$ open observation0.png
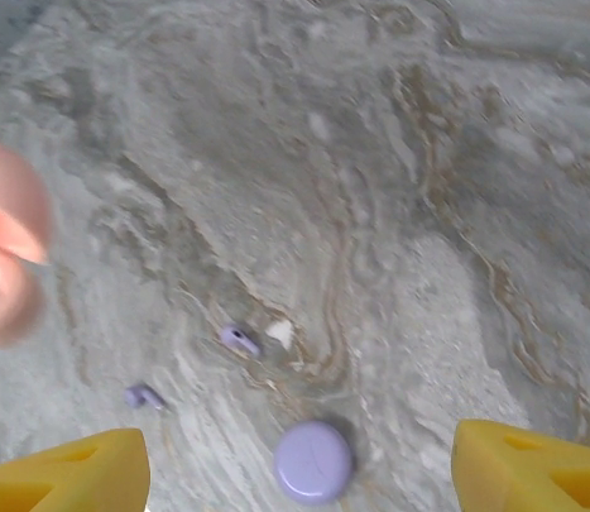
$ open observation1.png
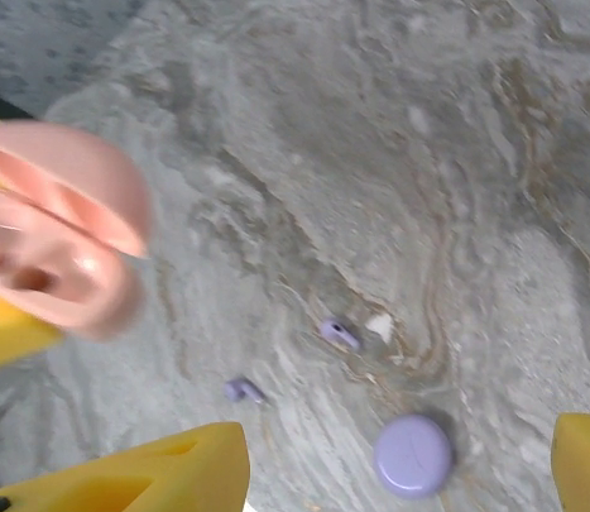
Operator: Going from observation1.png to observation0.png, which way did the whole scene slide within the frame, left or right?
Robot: left
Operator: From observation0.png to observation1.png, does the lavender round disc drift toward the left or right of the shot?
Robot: right
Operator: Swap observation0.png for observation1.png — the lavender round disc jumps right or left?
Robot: right
